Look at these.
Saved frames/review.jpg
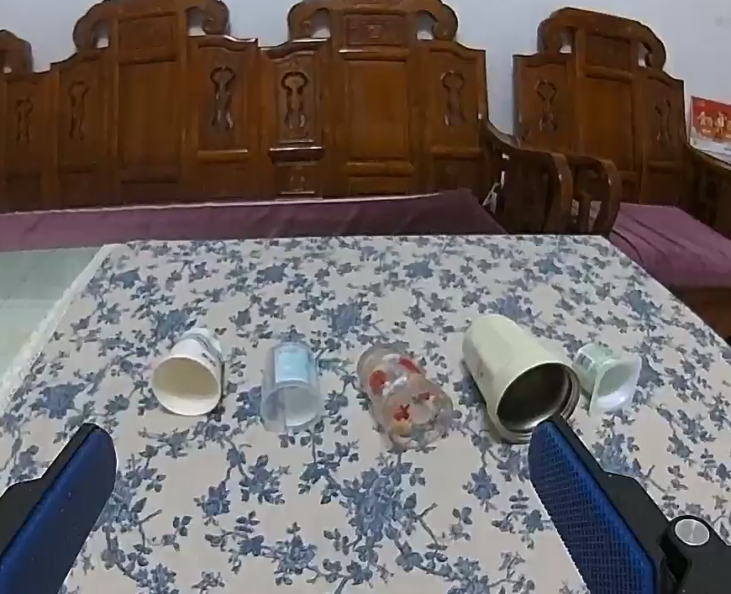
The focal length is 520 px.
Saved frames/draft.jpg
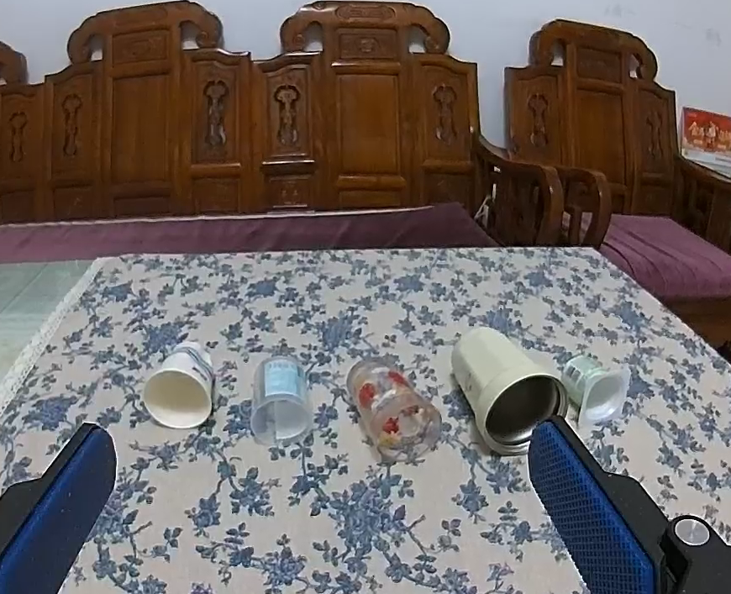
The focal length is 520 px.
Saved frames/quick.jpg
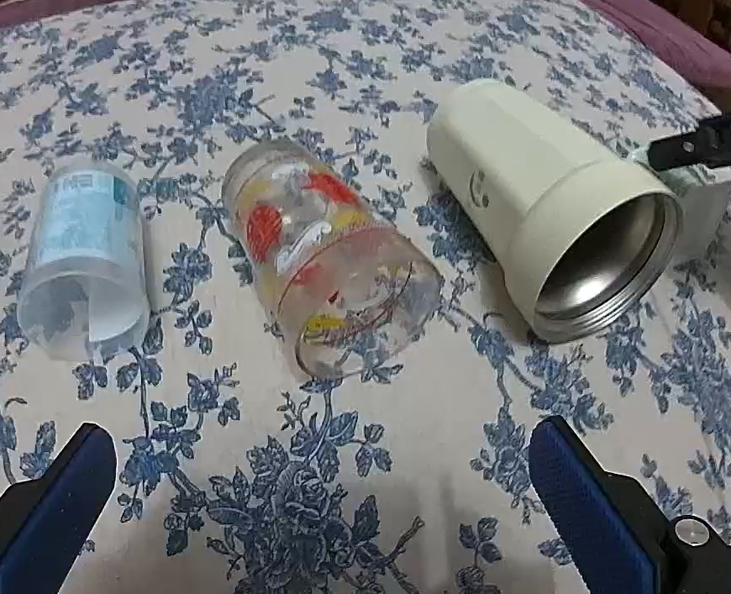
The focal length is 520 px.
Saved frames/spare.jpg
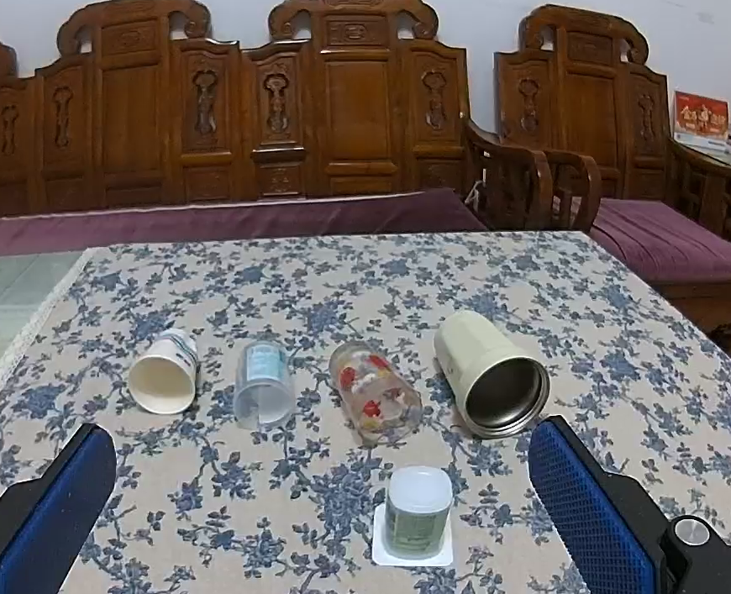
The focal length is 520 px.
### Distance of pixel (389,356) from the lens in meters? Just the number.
0.61

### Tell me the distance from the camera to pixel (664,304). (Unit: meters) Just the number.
0.74

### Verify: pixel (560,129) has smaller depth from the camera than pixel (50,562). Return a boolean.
False

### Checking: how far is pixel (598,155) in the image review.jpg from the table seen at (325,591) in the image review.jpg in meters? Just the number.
1.66

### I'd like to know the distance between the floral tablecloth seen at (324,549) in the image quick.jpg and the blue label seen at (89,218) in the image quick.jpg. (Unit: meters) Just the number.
0.17

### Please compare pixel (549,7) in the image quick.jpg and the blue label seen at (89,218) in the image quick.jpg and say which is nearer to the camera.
blue label seen at (89,218) in the image quick.jpg

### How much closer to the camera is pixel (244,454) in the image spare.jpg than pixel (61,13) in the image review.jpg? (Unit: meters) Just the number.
0.85

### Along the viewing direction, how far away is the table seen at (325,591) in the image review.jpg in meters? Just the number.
0.33

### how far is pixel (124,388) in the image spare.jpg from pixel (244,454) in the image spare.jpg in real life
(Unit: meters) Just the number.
0.18

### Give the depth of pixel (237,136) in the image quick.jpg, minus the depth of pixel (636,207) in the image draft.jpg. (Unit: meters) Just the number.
-1.32

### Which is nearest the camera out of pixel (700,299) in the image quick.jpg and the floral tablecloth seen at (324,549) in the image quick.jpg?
floral tablecloth seen at (324,549) in the image quick.jpg

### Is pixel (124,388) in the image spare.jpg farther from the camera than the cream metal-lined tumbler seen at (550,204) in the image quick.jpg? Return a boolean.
True

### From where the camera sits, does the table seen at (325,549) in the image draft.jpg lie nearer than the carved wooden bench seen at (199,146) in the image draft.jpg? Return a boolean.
True

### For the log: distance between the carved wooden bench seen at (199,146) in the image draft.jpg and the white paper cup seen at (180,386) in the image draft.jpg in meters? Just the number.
1.18

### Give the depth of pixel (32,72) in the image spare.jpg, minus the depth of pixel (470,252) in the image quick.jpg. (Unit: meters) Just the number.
1.09

